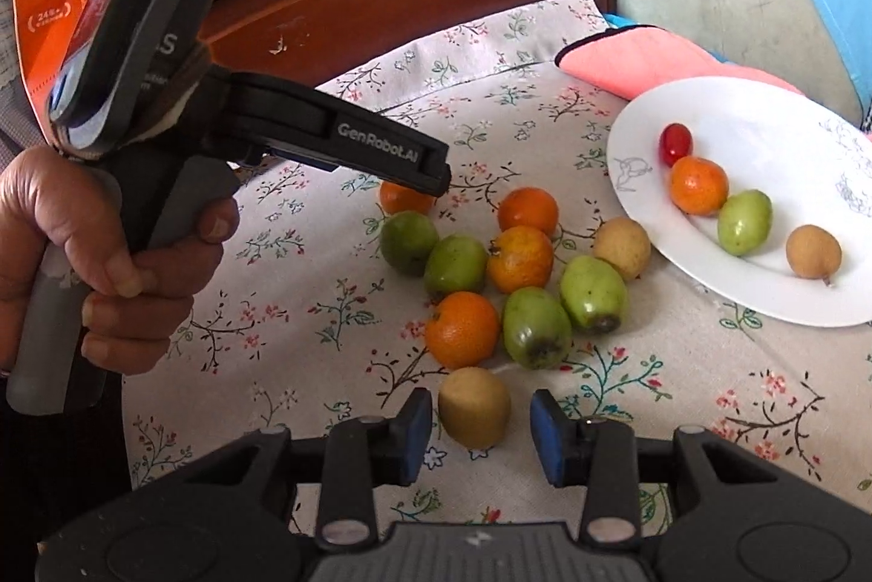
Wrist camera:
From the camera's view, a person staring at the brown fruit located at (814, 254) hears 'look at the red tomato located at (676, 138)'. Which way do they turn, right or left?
left
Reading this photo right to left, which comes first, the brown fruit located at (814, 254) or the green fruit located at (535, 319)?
the brown fruit
